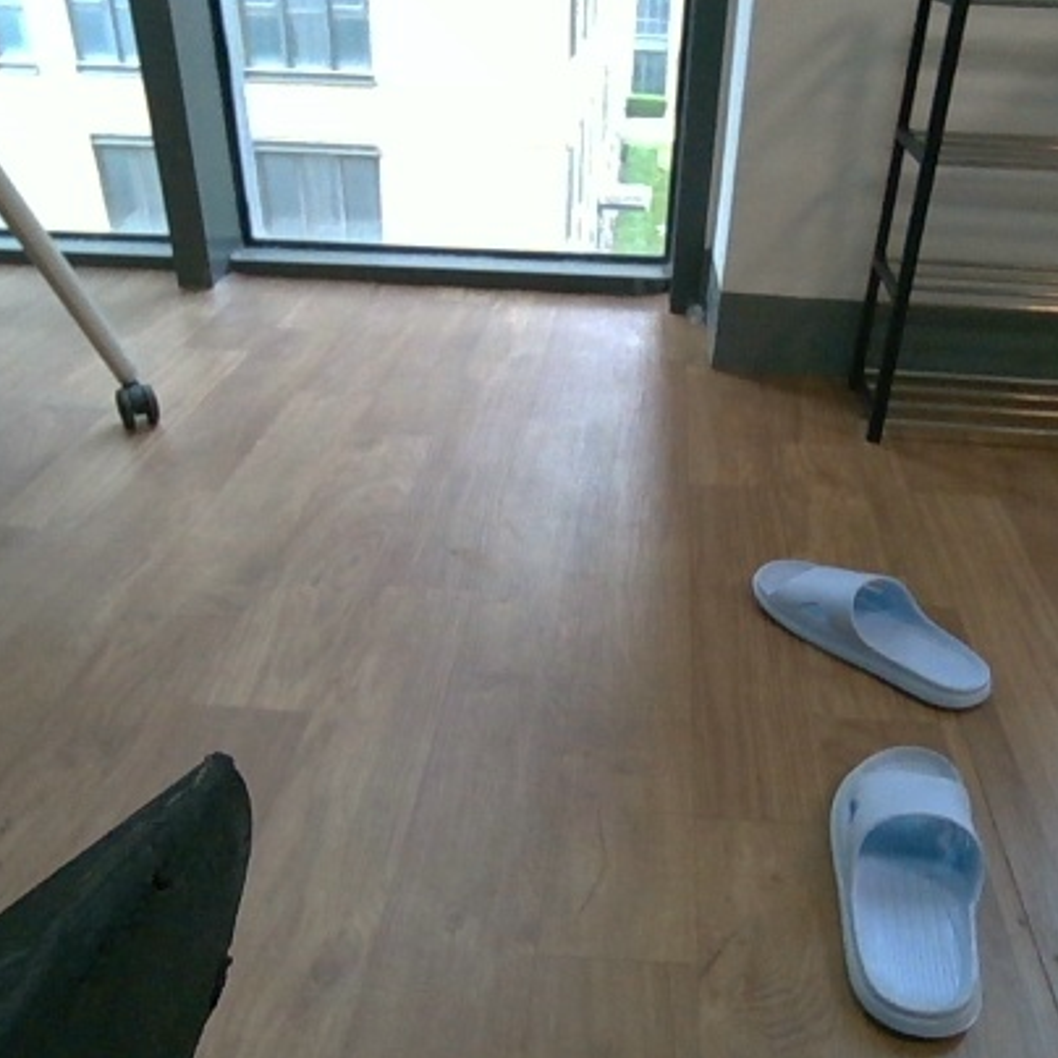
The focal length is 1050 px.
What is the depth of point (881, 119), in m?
1.321
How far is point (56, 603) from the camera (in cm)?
98.3
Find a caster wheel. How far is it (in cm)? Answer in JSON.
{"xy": [137, 401], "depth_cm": 132.5}
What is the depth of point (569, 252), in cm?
206.4
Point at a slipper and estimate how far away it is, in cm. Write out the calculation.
Pixel: (860, 616)
Edge pixels: (765, 566), (991, 683)
Size in the image = sqrt((991 - 765)**2 + (683 - 566)**2) = 254 px
Real size ~ 22.7 cm
Depth = focal length * real size / size in the image = 1050 * 22.7 / 254 = 93.8 cm
